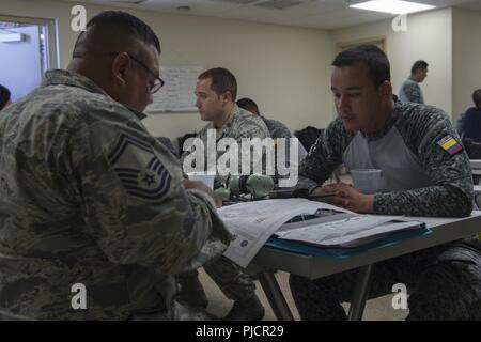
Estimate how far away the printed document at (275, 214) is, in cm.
115.2
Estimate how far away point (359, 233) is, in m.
1.04
